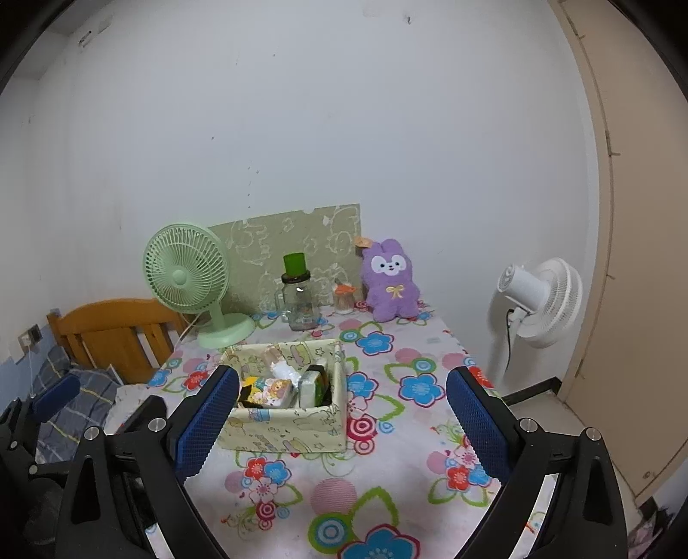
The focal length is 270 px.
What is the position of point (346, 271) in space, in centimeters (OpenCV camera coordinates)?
(1.4, -6.6, 76.3)

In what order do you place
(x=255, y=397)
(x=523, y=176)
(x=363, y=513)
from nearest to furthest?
(x=363, y=513)
(x=255, y=397)
(x=523, y=176)

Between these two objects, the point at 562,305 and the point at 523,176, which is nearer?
the point at 562,305

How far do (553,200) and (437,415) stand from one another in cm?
90.7

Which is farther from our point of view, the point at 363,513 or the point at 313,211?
the point at 313,211

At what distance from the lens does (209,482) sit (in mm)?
268

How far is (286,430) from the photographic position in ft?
0.97

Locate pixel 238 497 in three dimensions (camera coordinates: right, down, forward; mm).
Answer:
(-134, 264, 251)

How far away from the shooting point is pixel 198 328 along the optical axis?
0.72 metres

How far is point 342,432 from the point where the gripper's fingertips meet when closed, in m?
0.22

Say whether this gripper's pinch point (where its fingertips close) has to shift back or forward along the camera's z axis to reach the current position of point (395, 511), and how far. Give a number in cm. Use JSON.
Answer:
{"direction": "forward", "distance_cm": 9.7}

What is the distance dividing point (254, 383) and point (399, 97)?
771mm

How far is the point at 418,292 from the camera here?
0.67m

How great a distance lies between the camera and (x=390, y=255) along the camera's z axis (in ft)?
2.25

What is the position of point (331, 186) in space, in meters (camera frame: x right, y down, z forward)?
(-0.027, -0.292, 0.672)

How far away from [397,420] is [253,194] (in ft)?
2.11

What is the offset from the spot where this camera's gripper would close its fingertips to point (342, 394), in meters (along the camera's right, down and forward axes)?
(0.000, 0.097, 0.208)

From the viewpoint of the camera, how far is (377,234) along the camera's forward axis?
0.73 m

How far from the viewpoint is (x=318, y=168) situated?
0.65m

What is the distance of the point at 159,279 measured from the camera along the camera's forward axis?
1.622 feet

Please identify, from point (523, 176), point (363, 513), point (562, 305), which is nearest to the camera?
point (363, 513)

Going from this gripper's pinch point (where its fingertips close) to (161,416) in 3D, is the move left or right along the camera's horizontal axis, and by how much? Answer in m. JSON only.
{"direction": "left", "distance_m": 0.102}

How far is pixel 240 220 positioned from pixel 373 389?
22.14 inches

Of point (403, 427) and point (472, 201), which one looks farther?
point (472, 201)

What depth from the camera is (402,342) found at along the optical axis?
21.99 inches

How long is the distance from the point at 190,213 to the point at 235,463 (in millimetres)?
664

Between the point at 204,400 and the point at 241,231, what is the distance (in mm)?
694
